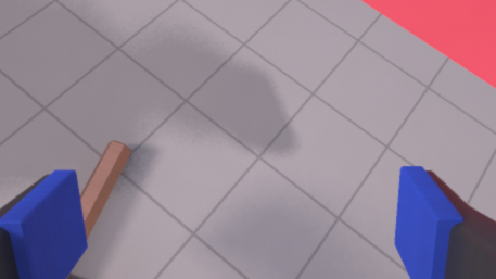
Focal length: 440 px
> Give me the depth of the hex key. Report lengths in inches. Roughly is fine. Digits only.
6
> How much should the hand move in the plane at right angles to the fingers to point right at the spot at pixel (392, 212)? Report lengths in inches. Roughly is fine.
right: 2, then down: 1
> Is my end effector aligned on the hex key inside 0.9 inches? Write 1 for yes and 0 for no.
0
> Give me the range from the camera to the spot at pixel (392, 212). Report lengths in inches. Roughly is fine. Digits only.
7
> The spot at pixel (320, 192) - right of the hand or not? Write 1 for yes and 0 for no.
1
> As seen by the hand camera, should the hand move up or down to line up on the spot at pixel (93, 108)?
up
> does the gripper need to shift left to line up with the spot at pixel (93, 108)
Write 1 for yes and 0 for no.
1
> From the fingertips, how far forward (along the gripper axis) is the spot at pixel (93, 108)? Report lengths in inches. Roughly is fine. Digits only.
2
